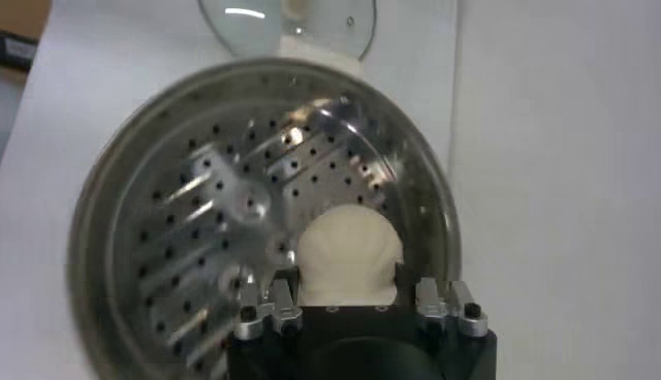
the spot at pixel [113, 160] depth (from camera) = 22.3 centimeters
the spot at pixel [506, 57] / the spot at pixel [536, 66] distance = 8.2 centimeters
distance camera to the spot at pixel [536, 66] = 66.4 centimeters
